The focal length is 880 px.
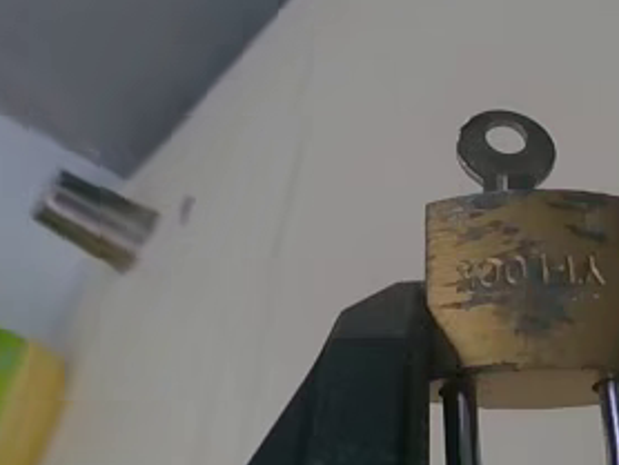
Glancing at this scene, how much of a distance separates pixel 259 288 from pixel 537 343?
364mm

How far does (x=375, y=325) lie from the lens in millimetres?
85

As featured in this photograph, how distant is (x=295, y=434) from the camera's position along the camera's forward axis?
7.2 cm

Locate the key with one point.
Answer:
[506, 154]

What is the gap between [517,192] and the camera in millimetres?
96

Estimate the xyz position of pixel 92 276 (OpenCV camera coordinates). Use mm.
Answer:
(-185, 39, 803)

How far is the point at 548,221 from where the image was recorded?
94 mm

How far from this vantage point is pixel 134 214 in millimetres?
723

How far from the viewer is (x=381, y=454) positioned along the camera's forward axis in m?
0.068

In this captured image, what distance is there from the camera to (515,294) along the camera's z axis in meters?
0.090

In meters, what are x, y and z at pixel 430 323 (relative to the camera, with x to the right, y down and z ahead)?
(0.013, 0.010, 0.092)

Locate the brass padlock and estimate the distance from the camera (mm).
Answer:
(528,272), 91 mm

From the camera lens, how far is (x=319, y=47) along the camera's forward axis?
1.863 feet
